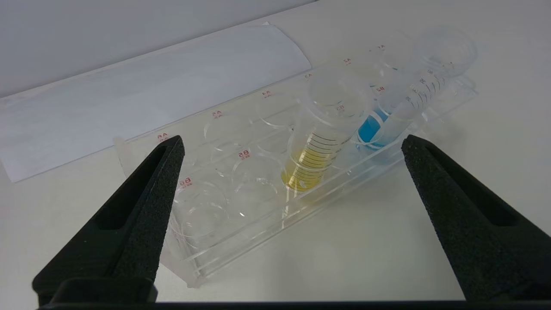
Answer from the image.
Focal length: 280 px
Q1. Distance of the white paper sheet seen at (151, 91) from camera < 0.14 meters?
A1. No.

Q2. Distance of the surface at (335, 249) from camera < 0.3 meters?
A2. Yes.

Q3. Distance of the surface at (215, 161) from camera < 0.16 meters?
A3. No.

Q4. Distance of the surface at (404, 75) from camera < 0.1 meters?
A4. No.

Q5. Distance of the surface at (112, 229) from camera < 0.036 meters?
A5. No.

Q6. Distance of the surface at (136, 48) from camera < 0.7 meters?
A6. Yes.

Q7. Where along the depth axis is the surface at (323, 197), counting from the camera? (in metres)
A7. 0.232

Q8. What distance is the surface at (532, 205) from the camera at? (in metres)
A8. 0.239

